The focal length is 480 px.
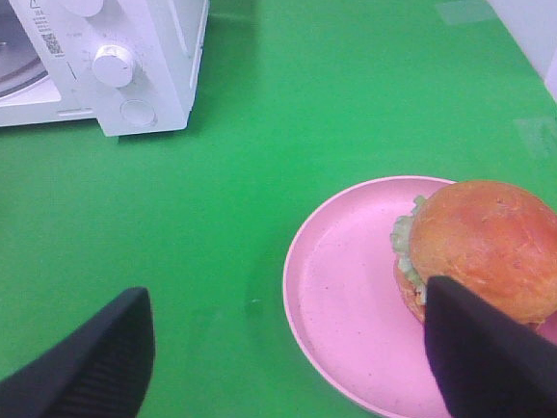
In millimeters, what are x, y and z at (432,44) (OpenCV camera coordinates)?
(189, -202, 586)

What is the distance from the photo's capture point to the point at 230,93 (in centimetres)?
56.5

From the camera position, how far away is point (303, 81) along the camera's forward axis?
0.565m

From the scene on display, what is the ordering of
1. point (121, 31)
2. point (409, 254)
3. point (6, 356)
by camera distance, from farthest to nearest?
point (121, 31), point (409, 254), point (6, 356)

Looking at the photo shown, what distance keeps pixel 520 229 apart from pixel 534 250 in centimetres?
1.4

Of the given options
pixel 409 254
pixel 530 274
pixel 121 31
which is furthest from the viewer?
pixel 121 31

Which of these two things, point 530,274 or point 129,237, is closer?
point 530,274

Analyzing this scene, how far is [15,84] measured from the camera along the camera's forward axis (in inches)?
19.64

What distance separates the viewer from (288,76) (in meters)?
0.574

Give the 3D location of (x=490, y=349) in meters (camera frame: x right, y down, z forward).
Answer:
(0.042, 0.028, 0.098)

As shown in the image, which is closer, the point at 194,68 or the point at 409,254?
the point at 409,254

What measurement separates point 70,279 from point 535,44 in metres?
0.554

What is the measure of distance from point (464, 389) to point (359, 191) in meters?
0.333

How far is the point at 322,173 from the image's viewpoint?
1.558 feet

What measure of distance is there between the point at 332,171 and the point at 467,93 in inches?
7.31

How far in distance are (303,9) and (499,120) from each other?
317 millimetres

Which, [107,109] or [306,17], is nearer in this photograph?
[107,109]

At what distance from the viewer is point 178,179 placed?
490mm

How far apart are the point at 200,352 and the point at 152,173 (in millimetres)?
203

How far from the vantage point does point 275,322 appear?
38.5cm

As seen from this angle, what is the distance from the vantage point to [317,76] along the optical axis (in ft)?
1.867

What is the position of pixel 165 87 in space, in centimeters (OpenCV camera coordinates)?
(-11.2, -12.0, 47.3)

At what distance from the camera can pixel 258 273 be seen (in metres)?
0.414
